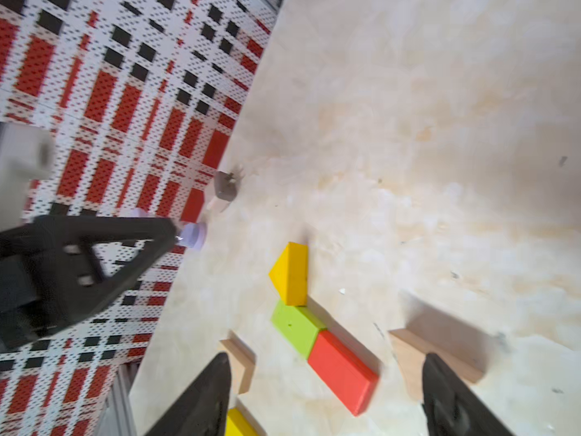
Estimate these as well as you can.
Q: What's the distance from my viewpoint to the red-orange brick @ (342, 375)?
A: 8.7 inches
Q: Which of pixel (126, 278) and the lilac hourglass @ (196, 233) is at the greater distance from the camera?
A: the lilac hourglass @ (196, 233)
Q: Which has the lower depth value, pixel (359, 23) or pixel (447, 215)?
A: pixel (447, 215)
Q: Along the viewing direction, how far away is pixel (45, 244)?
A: 7.5 inches
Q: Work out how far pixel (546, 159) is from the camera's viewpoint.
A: 6.4 inches
